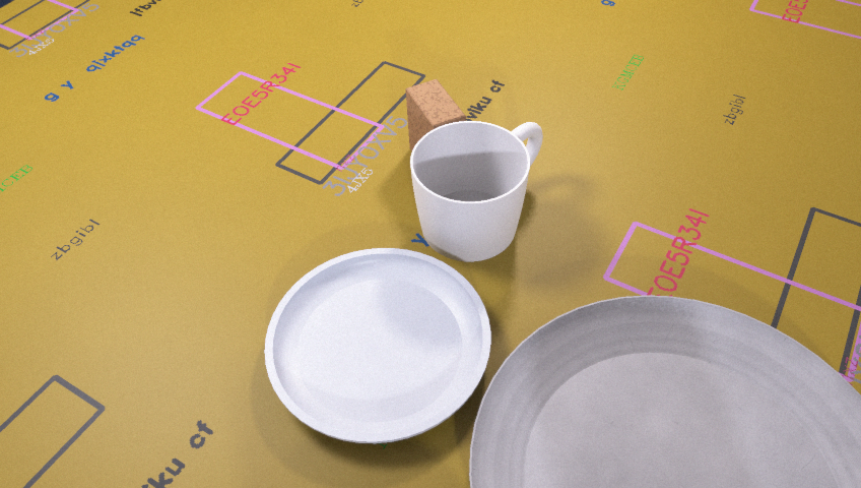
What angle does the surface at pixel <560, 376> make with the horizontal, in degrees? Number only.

25

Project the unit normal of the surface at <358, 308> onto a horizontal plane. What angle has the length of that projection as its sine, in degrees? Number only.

0

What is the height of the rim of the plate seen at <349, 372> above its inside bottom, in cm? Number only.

1.2

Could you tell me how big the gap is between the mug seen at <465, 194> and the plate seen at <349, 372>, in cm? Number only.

1.3

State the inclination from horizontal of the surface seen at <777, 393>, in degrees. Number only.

24

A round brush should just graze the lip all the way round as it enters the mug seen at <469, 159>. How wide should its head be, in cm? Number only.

7.1

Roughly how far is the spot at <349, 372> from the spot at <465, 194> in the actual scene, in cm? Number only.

15.9

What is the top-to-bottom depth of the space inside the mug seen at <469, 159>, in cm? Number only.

5.9

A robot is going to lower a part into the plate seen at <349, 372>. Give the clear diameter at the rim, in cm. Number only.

12.2

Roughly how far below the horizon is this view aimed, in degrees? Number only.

50

